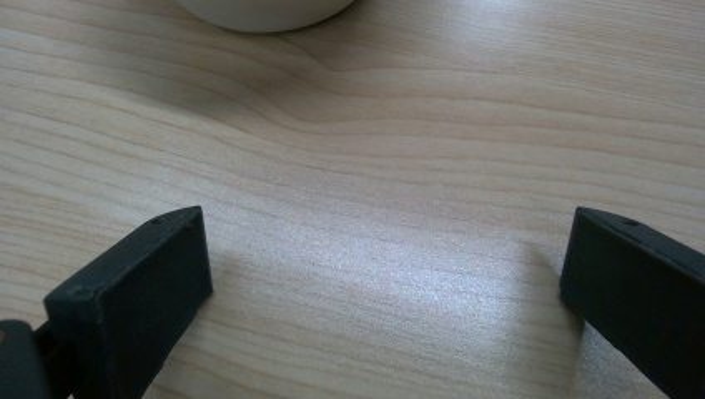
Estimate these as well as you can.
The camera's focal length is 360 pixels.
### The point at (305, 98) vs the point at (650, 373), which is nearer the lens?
the point at (650, 373)

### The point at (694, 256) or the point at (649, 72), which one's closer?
the point at (694, 256)

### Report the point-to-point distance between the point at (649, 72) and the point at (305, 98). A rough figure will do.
125 millimeters

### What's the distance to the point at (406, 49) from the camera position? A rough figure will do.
136 millimeters

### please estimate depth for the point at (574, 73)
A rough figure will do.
131 millimeters

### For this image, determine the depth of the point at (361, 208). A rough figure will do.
107 millimeters

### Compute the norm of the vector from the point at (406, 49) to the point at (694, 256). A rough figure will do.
107 millimeters

